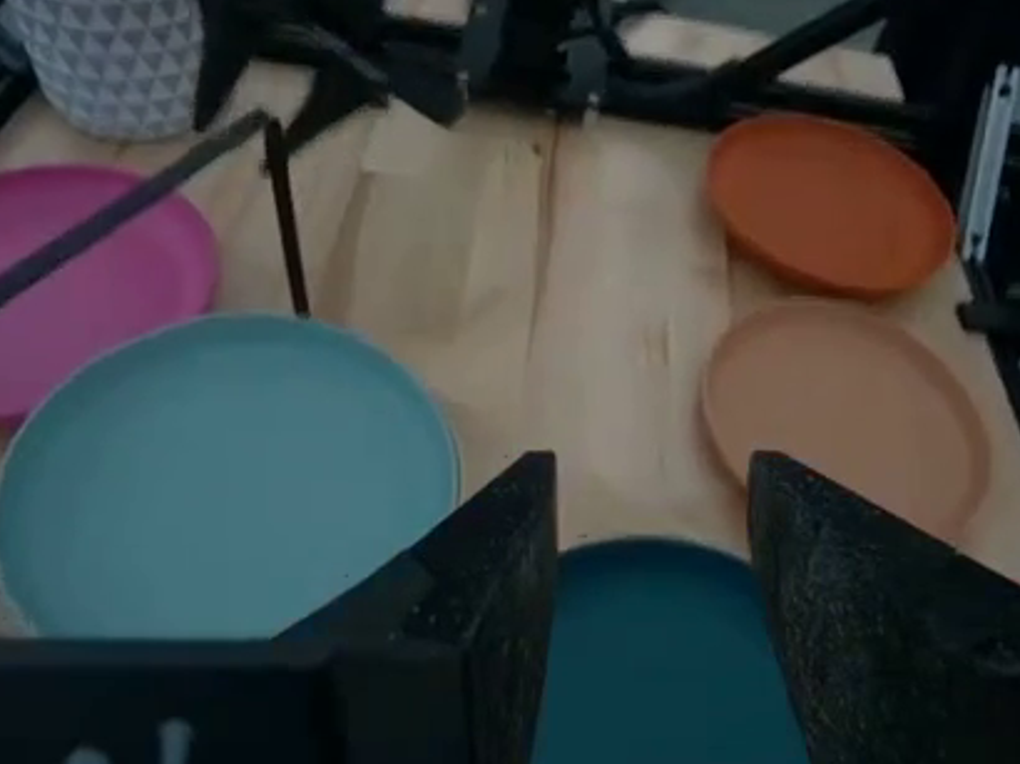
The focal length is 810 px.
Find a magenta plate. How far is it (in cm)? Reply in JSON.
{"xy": [135, 284], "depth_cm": 48.9}
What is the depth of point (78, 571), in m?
0.327
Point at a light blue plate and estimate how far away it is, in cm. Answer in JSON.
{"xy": [230, 469], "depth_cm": 37.7}
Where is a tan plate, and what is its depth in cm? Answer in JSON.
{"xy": [827, 389], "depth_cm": 53.4}
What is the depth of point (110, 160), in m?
0.569
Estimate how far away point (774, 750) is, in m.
0.339
